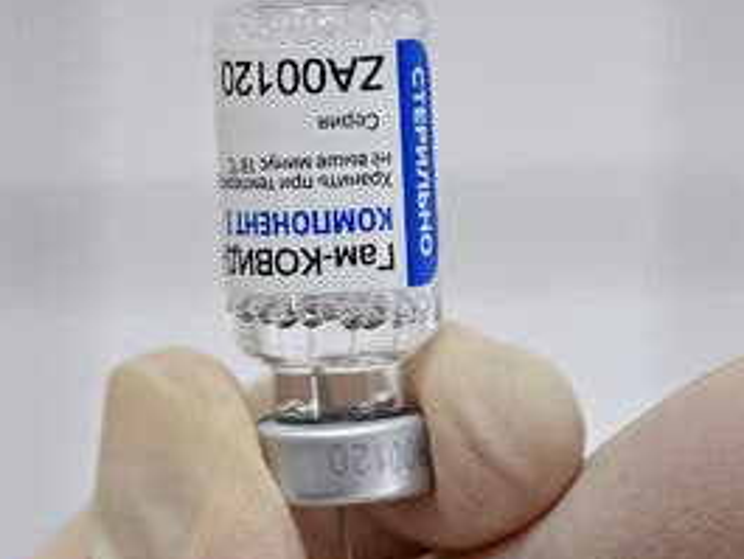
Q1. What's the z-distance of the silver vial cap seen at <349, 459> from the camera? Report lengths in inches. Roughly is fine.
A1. ~10 inches

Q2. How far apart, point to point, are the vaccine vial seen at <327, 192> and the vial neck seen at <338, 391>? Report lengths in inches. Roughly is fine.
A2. ~1 inch

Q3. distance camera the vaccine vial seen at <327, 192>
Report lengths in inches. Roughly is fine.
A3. ~9 inches

